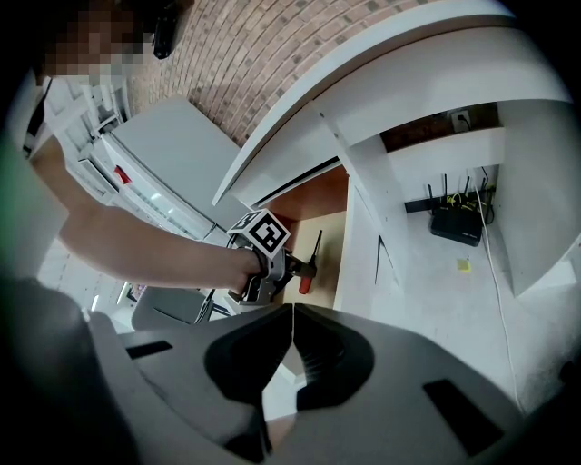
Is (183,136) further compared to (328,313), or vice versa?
(183,136)

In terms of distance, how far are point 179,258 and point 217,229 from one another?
63.9 centimetres

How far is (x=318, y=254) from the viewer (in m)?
0.348

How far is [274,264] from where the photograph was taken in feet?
0.720

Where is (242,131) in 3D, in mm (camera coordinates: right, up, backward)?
(-285, 613, -659)

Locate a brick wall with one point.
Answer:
(299,54)

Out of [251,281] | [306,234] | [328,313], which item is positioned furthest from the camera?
[306,234]

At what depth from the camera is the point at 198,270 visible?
170mm

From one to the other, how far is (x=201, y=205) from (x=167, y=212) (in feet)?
0.627

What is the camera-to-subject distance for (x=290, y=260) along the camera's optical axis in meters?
0.259

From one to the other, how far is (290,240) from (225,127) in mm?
815

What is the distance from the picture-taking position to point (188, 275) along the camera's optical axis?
164 millimetres

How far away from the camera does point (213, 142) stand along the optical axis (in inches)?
29.47

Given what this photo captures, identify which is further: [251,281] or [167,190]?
[167,190]

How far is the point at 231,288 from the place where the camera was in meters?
0.202

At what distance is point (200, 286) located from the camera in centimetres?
18.1

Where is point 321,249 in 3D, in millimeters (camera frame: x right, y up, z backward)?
(76, -32, -346)

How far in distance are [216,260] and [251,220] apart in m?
0.084
